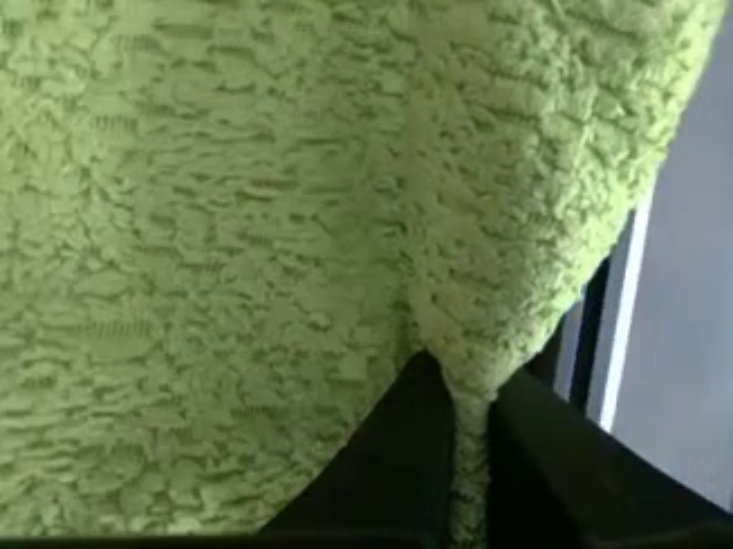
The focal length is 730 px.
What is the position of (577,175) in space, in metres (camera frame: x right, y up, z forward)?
(0.029, 0.013, 0.097)

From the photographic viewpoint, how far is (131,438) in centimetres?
12.2

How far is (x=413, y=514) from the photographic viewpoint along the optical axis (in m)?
0.06

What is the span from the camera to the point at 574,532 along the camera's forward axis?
0.06m

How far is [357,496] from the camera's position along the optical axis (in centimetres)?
6.5

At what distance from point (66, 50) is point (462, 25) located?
6.0 cm

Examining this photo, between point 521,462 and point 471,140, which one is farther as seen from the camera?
point 471,140

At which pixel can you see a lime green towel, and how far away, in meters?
[456,352], 0.102 meters

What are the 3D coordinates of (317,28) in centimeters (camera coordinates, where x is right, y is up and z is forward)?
(-0.8, 3.9, 11.4)

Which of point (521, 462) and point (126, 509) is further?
point (126, 509)

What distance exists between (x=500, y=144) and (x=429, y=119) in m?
0.01

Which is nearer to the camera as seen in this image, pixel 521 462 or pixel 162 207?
pixel 521 462

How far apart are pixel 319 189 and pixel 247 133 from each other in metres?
0.01

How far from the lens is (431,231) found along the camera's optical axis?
0.11 meters

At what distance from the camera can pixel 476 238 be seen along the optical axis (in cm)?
10.2

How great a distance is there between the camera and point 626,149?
0.10 meters

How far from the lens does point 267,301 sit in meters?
0.12
